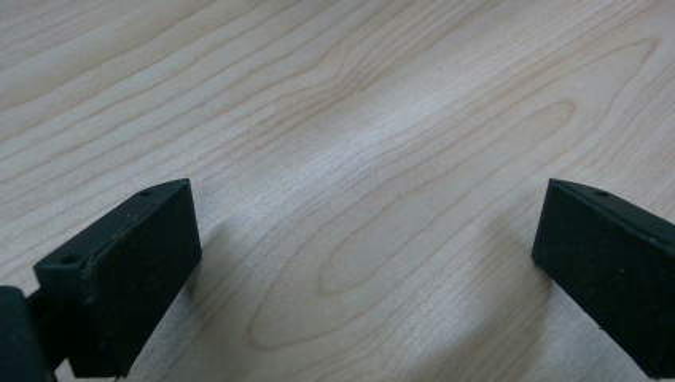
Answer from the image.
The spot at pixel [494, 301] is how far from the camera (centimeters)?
I'd estimate 9.1 centimeters.
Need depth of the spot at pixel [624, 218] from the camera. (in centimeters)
About 6.3 centimeters from the camera.
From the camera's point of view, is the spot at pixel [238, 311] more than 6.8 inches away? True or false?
False
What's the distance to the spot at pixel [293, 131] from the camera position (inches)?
About 4.4 inches from the camera.
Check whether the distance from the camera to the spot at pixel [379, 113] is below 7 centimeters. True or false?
False
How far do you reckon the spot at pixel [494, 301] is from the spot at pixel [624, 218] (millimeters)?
The distance is about 38 millimeters.
